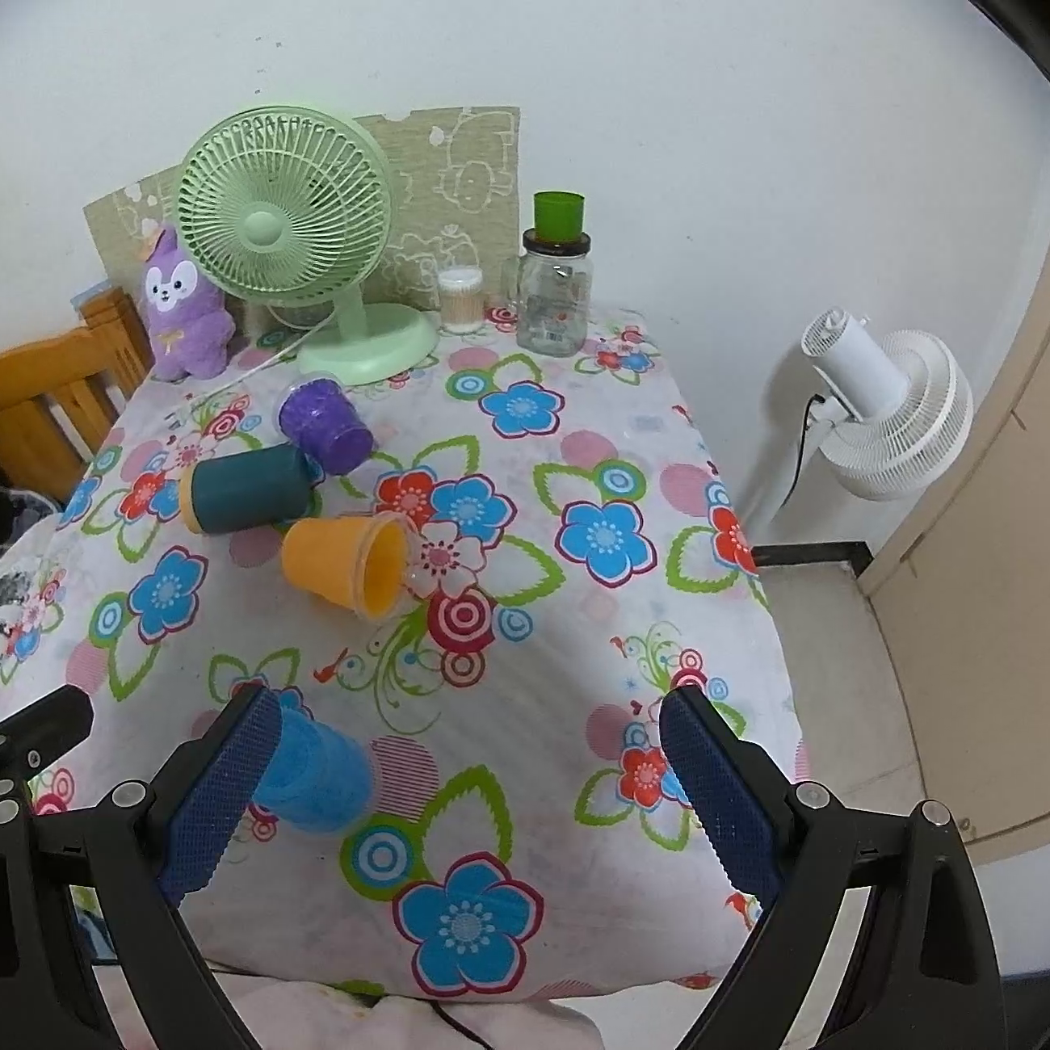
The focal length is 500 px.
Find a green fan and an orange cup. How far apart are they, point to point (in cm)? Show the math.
Green fan: at (282, 191), depth ≈ 30.9 cm
Orange cup: at (350, 559), depth ≈ 30.6 cm
Gap in the image plane ≈ 31.2 cm
Depth gap = 30.9 - 30.6 = 0.3 cm
Distance = sqrt(gap in the image plane^2 + depth gap^2) = sqrt(31.2^2 + 0.3^2) = 31.2 cm
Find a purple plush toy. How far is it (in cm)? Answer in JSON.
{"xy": [188, 322], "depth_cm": 50.8}
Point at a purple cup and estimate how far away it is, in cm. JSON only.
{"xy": [318, 417], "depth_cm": 40.6}
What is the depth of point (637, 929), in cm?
21.8
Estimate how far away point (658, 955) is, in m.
0.21
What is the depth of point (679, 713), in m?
0.10
